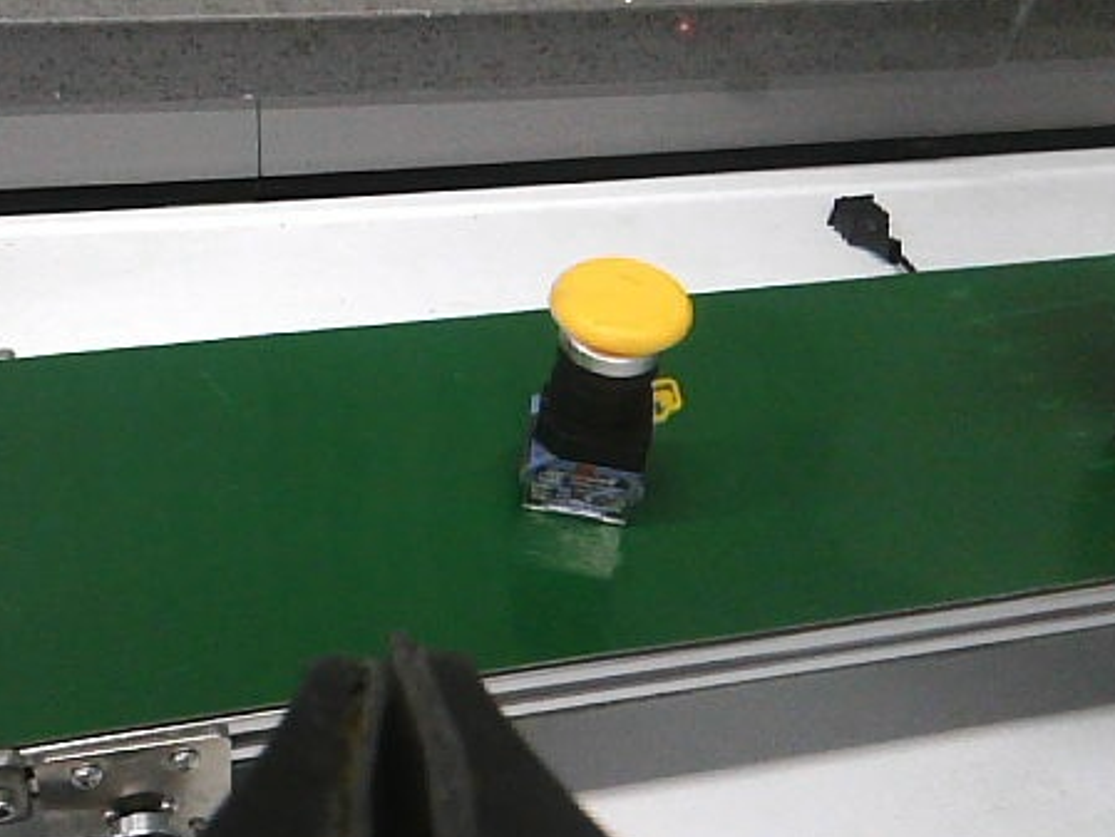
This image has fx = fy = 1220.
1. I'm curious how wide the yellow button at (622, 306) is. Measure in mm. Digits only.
38
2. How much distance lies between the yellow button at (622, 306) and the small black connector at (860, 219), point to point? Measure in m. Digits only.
0.331
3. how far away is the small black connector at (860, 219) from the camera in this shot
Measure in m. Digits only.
0.609
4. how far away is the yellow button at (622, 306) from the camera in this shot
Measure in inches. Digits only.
13.3
